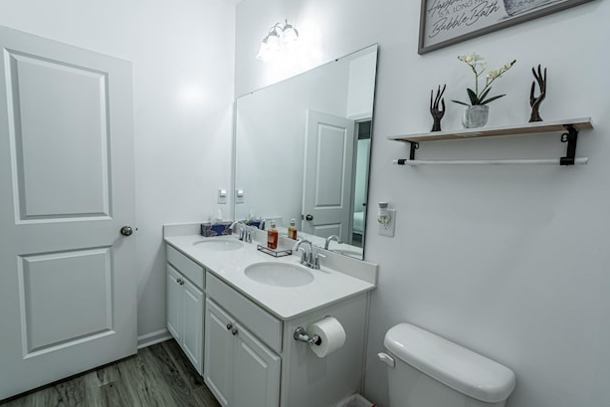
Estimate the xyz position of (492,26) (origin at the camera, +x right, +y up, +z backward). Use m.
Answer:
(0.68, 0.64, -1.01)

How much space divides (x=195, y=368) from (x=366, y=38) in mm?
2197

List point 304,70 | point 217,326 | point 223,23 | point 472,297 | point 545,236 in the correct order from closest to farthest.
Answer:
point 545,236
point 472,297
point 217,326
point 304,70
point 223,23

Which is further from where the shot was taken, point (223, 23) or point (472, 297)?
point (223, 23)

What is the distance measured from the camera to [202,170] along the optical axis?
2.29 meters

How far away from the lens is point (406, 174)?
4.16 feet

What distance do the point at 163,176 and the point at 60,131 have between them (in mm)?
640

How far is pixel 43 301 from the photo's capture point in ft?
5.40

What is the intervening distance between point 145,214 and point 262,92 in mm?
1252

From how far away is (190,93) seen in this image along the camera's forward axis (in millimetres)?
2163

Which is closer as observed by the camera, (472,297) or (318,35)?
(472,297)

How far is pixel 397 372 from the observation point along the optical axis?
1.09 metres

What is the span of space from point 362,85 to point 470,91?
566 millimetres

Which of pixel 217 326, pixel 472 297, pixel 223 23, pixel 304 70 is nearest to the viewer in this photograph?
pixel 472 297

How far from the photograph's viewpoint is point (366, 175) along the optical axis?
4.64 feet

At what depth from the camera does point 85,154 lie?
170cm

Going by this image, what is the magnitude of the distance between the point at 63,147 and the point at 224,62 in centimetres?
131

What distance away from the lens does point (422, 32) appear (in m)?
1.19

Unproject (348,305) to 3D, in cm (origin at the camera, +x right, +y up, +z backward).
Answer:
(20, -48, -130)

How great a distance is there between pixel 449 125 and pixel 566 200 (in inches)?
18.3

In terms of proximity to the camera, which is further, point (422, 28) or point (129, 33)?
point (129, 33)

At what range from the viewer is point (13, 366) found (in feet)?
5.23

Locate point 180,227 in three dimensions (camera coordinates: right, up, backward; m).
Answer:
(-0.98, -0.19, -2.21)
